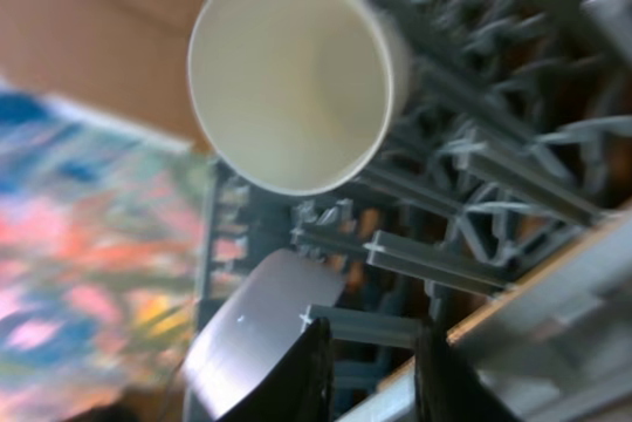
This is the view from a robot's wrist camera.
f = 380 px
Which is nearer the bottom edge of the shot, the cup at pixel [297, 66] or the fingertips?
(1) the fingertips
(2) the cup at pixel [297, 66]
(1)
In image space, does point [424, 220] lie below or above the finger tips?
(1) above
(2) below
(1)
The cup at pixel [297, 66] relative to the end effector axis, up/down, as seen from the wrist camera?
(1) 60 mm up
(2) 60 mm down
(1)
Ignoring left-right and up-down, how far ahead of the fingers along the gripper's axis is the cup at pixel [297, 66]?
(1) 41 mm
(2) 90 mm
(2)
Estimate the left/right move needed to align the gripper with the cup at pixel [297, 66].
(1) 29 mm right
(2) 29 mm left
(2)
